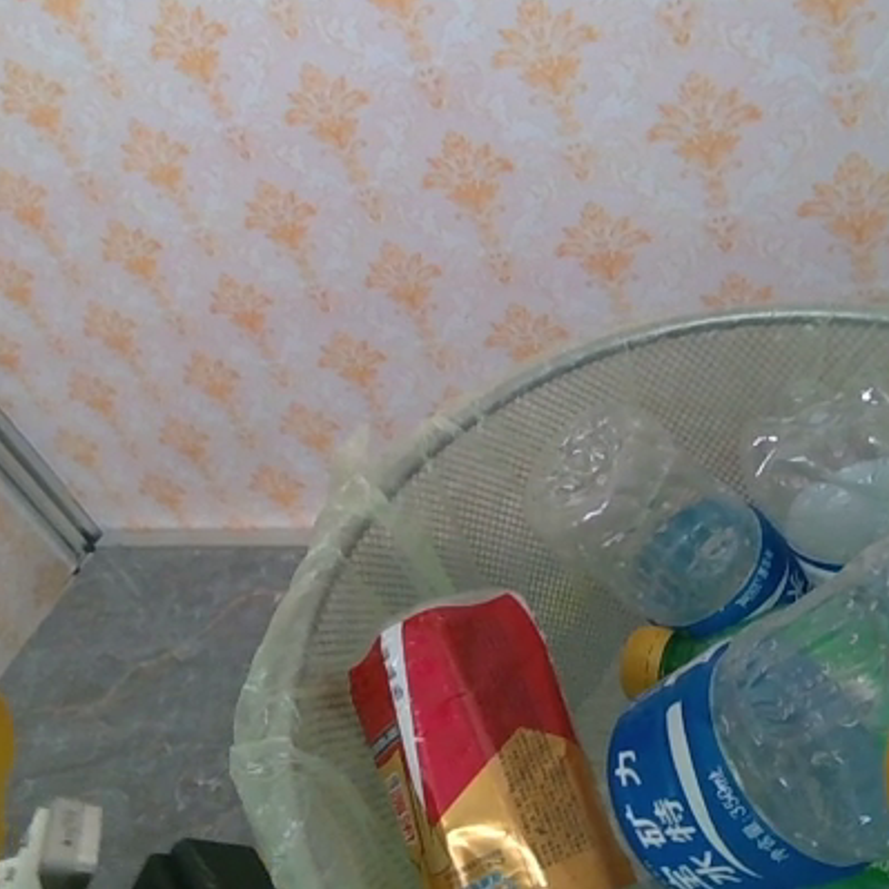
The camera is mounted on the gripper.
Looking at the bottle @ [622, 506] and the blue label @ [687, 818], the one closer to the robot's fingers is the blue label.
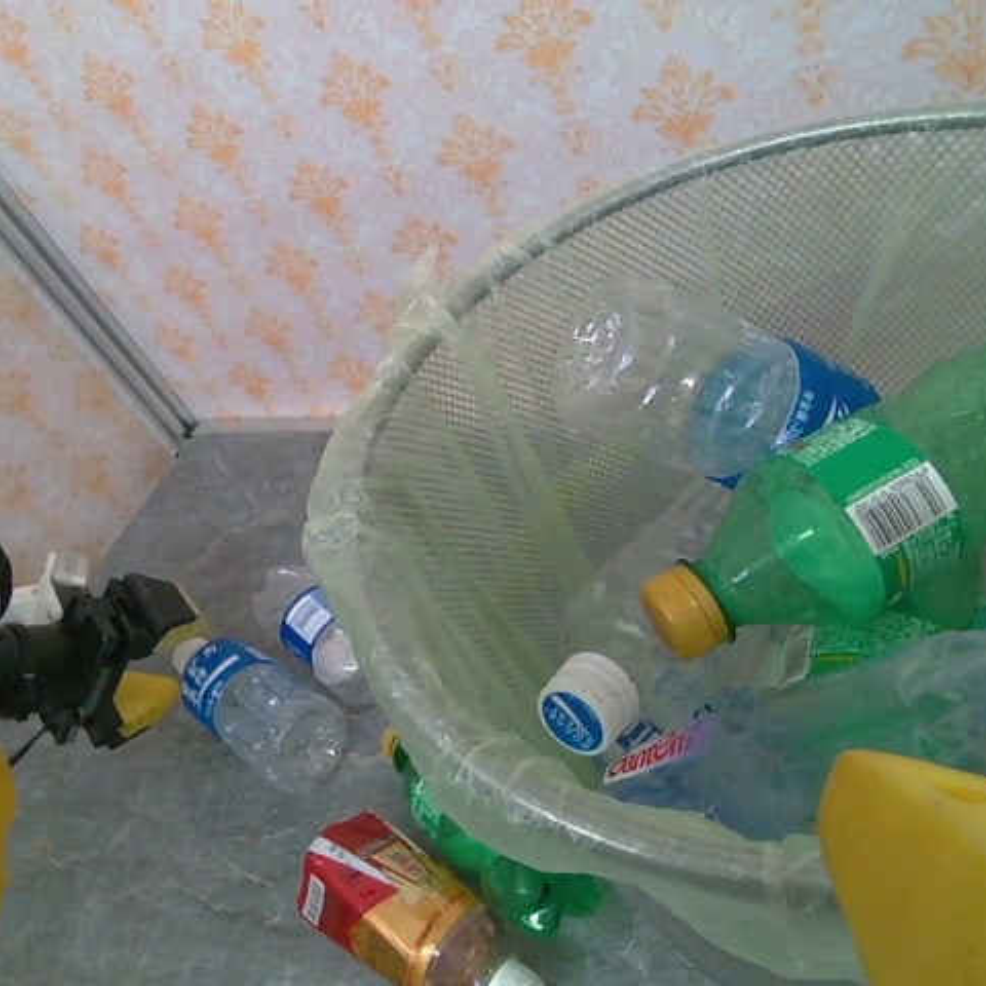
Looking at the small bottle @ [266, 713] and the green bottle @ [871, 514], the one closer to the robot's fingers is the green bottle.
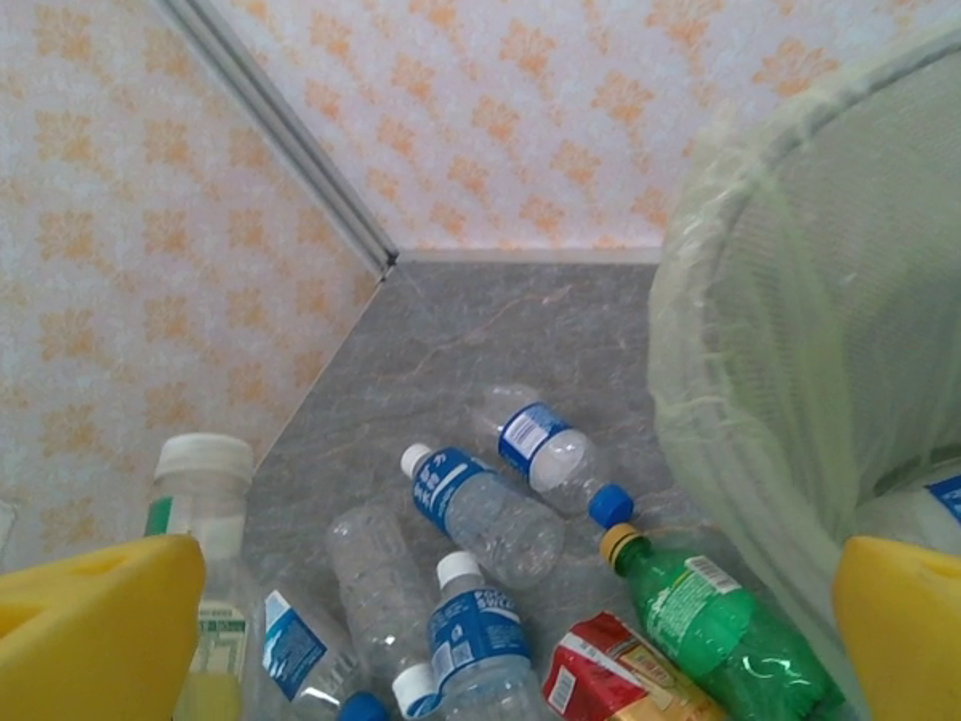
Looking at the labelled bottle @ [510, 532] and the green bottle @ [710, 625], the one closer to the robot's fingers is the green bottle.
